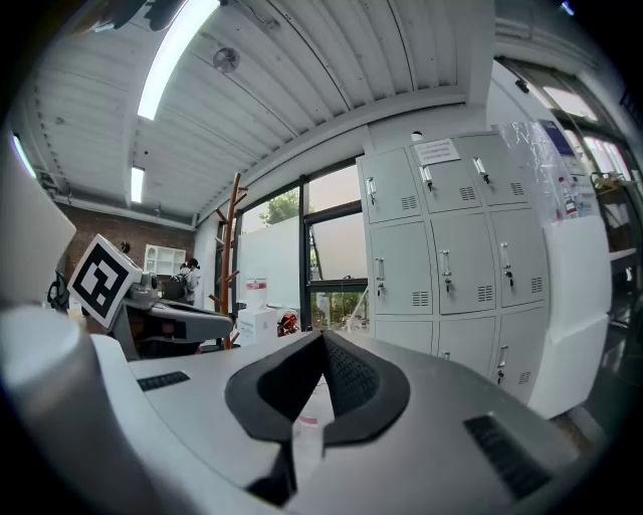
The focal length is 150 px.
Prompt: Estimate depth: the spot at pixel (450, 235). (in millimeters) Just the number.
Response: 547

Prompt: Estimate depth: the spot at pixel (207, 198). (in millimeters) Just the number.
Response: 2691

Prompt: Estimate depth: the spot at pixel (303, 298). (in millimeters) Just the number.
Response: 1715

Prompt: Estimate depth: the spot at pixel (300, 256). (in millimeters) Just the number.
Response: 1787

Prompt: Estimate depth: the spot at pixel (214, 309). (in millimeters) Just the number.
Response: 2914

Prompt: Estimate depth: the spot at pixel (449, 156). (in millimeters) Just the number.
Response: 554

